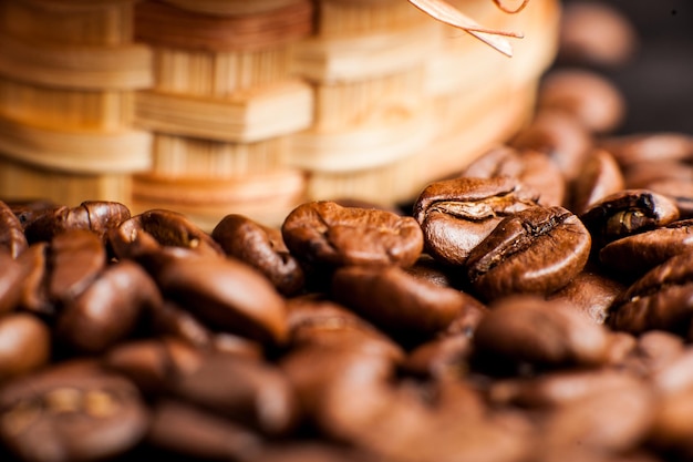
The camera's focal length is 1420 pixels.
At full length, the roasted coffee bean at <351, 236> measures close to 1.1 cm.
